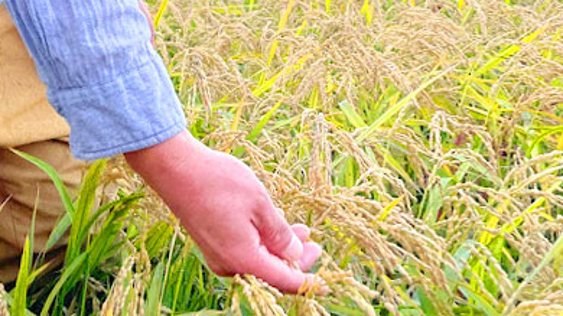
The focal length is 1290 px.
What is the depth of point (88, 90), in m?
1.186
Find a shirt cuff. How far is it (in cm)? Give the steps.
Location: (121, 111)
Edge pixels: (70, 126), (176, 95)
Apparent size = sqrt((176 - 70)^2 + (126 - 95)^2) = 110 px
Actual size: about 10.3 cm
Distance from the camera = focal length * actual size / apparent size = 1290 * 10.3 / 110 = 120.8 cm
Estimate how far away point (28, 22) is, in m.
1.179
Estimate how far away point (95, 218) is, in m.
1.515
